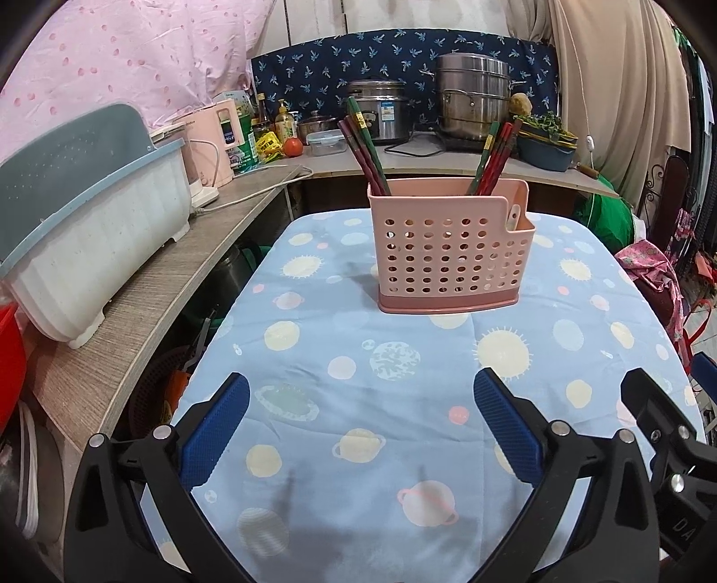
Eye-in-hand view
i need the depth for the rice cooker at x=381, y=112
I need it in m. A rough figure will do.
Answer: 0.83m
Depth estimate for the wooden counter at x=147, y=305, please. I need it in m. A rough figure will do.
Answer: 0.29m
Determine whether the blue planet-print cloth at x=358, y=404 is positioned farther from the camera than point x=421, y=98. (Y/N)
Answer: N
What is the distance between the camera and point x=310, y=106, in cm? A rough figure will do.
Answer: 110cm
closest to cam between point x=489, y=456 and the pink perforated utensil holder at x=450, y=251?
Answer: Point x=489, y=456
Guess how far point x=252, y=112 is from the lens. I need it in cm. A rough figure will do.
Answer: 104cm
